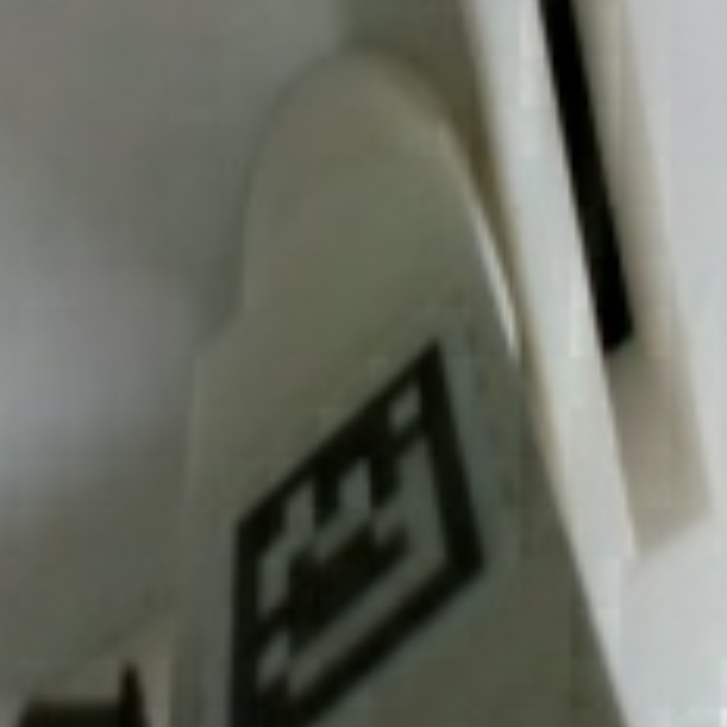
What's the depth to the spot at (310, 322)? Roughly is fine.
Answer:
about 10 cm
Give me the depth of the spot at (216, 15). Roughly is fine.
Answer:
about 13 cm
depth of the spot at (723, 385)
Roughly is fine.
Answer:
about 12 cm
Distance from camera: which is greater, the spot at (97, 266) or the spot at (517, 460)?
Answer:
the spot at (97, 266)
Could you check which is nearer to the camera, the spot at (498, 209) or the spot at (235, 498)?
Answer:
the spot at (235, 498)
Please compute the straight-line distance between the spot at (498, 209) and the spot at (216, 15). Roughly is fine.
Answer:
about 4 cm
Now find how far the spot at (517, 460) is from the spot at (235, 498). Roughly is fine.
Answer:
about 3 cm
